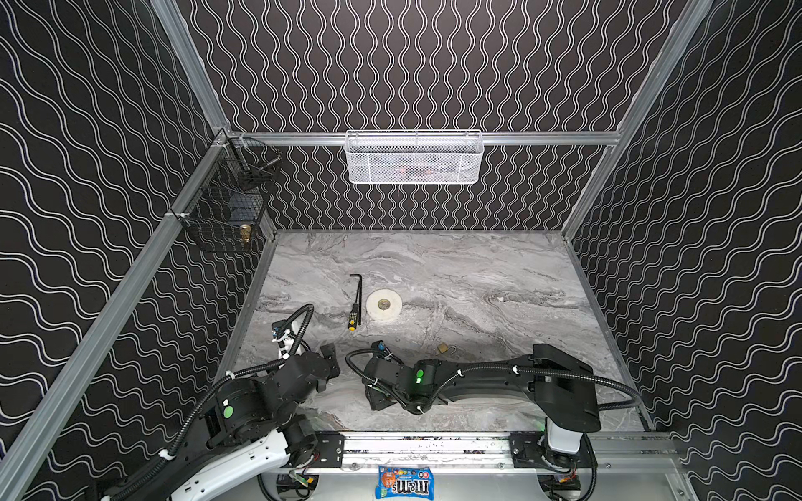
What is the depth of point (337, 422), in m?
0.803
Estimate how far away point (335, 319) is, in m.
0.987
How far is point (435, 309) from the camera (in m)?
1.010
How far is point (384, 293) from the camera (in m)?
1.055
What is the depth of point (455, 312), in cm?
100.1
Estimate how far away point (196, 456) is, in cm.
43.1
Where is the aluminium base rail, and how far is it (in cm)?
(375, 449), 77.1 cm
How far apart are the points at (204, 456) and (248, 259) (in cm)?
79.4
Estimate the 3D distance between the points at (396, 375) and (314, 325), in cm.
44.6
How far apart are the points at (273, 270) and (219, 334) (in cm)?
27.3
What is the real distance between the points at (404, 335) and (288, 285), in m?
0.437
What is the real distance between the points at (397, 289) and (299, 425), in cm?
50.6
